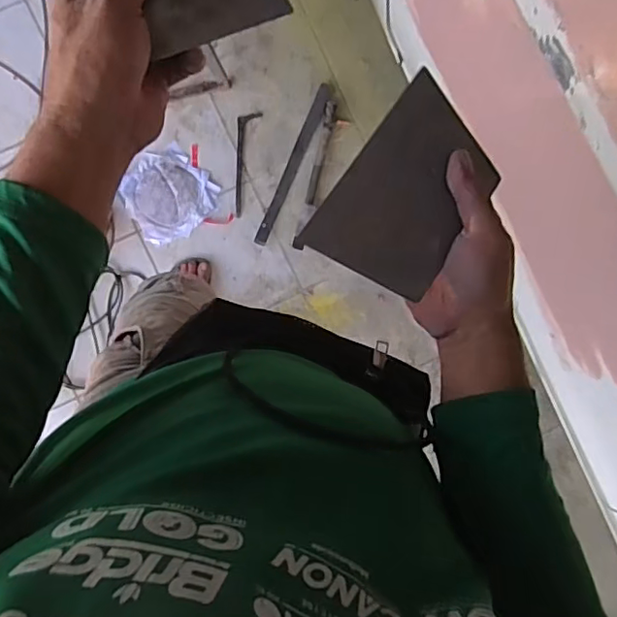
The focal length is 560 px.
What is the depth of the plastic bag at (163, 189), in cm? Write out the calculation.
Edge pixels: (137, 155), (194, 229)
Actual size parallel to the image plane ≈ 24.2 cm
Apparent size = √((194 - 137)² + (229 - 155)²) = 93 px
Distance = focal length × actual size / apparent size = 560 × 24.2 / 93 = 145.7 cm
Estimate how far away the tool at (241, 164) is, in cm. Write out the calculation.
Edge pixels: (258, 111), (235, 217)
Actual size parallel to the image plane ≈ 28.4 cm
Apparent size = √((258 - 235)² + (217 - 111)²) = 108 px
Distance = focal length × actual size / apparent size = 560 × 28.4 / 108 = 147.3 cm
